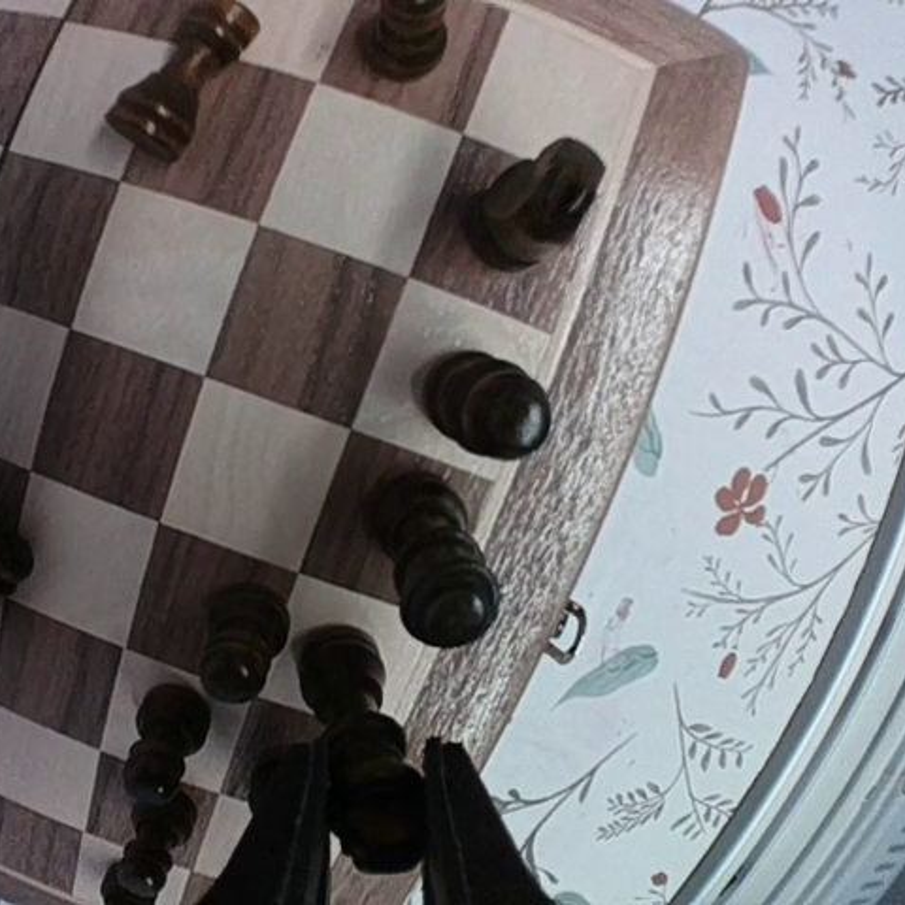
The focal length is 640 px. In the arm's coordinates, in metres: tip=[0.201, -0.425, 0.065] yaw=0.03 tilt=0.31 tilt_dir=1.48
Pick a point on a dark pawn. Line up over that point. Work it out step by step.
Dark pawn: at (155, 114)
Where the gripper would land: (376, 768)
Error right in the picture ≈ -0.037 m
Error up in the picture ≈ 0.107 m
Picture right, in the arm's axes = (cos(yaw), sin(yaw)) = (cos(0.03), sin(0.03)) = (1.000, 0.030)
Picture up, in the arm's axes = (-sin(yaw), cos(yaw)) = (-0.030, 1.000)
Move = error right * picture right + error up * picture up = -0.037 * (1.000, 0.030) + 0.107 * (-0.030, 1.000) = (-0.040, 0.106) m
New position = tip + move = (0.201, -0.425) + (-0.040, 0.106) = (0.161, -0.319) m
Length of the move = sqrt((-0.040)^2 + 0.106^2) = 0.113 m
Lined up before moving (within 0.02 m)? 0.113 >= 0.02, so no
